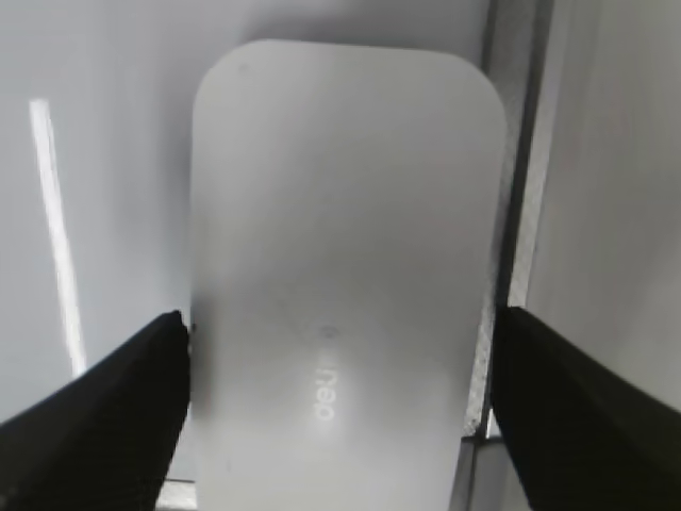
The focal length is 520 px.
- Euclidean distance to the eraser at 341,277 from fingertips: 1.9 centimetres
